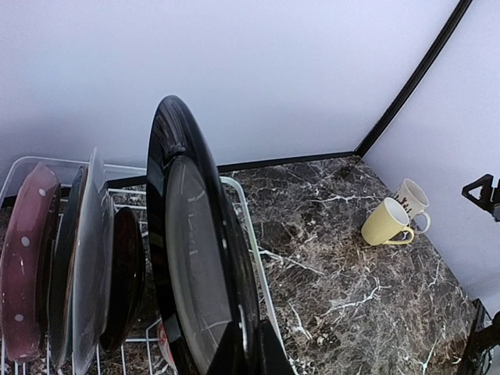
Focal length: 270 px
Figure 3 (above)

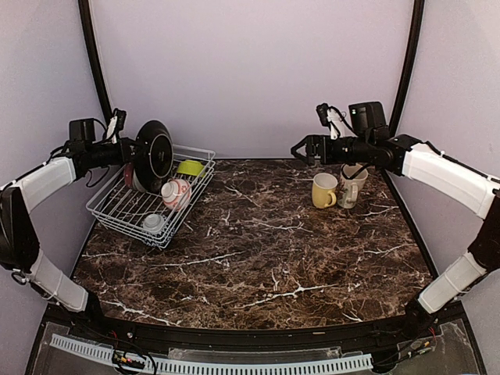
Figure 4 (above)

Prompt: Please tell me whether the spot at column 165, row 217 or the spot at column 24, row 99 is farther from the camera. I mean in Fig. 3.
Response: The spot at column 24, row 99.

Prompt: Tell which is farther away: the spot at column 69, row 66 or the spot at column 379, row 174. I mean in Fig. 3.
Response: The spot at column 379, row 174.

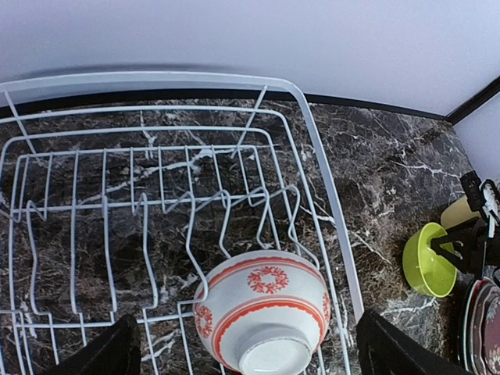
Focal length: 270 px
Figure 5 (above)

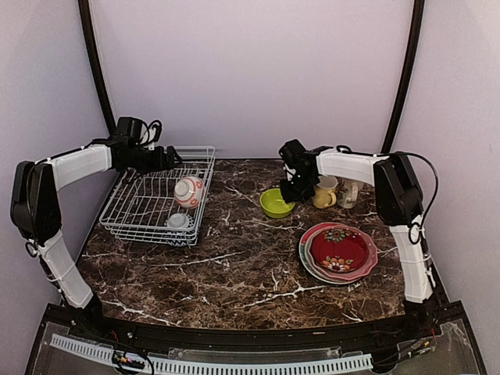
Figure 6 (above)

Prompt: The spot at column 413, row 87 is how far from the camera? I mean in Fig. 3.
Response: 29.4 inches.

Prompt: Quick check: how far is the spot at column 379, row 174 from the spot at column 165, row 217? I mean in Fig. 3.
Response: 37.4 inches.

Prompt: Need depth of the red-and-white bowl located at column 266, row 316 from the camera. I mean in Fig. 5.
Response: 6.2 inches.

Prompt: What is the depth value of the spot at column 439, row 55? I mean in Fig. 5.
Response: 15.2 inches.

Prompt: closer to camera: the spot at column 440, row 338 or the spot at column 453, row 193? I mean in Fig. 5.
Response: The spot at column 440, row 338.

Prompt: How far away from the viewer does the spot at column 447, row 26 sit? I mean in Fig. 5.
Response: 12.2 inches.

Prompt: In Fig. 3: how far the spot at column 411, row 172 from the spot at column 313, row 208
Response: 19.9 inches.

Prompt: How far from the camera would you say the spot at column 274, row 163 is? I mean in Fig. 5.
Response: 13.5 inches.

